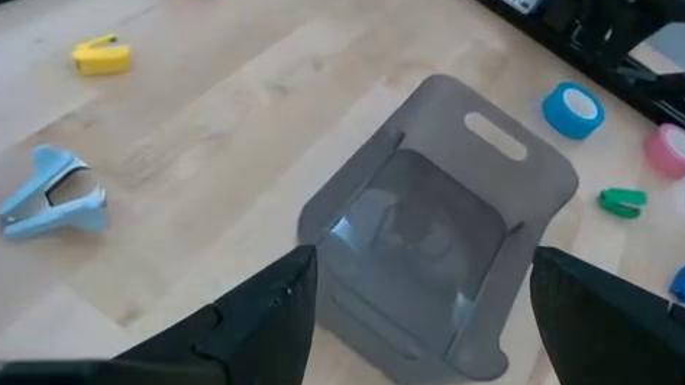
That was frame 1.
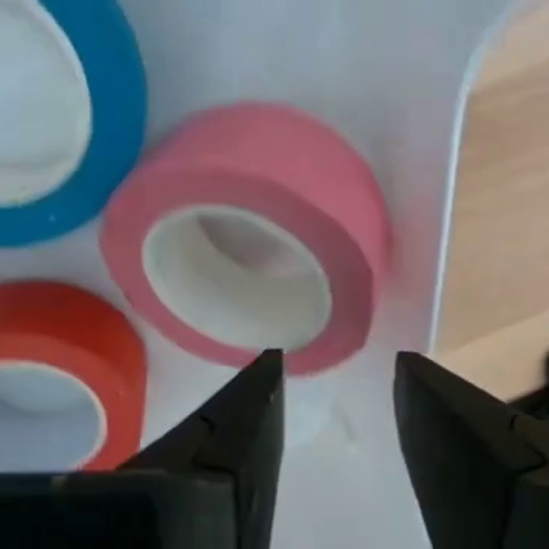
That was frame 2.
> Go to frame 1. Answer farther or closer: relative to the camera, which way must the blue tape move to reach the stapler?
Closer
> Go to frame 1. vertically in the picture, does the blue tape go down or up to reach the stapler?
Down
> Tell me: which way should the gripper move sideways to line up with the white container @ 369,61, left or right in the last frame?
Right
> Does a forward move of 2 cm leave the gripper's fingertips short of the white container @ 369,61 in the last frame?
Yep
